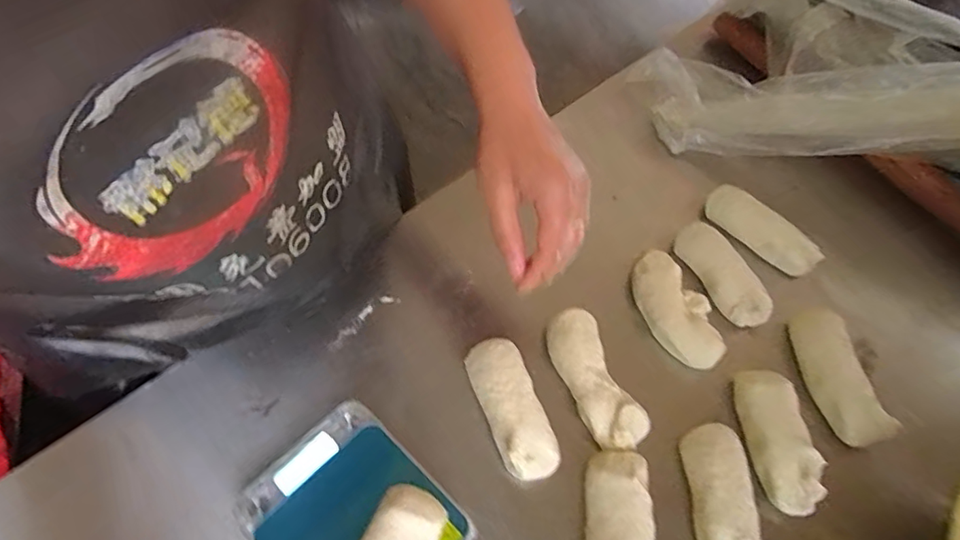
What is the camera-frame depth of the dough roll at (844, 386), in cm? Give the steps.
Edges: (801, 312), (874, 443)
True size parallel to the image plane: about 12.4 cm
Size in the image = sqrt((874 - 801)^2 + (443 - 312)^2) = 150 px
Focal length: about 530 px
Depth = focal length * true size / size in the image = 530 * 12.4 / 150 = 43.8 cm
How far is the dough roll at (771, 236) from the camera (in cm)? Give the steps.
Edges: (710, 192), (814, 268)
True size parallel to the image plane: about 12.4 cm
Size in the image = sqrt((814 - 710)^2 + (268 - 192)^2) = 129 px
Depth = focal length * true size / size in the image = 530 * 12.4 / 129 = 50.9 cm
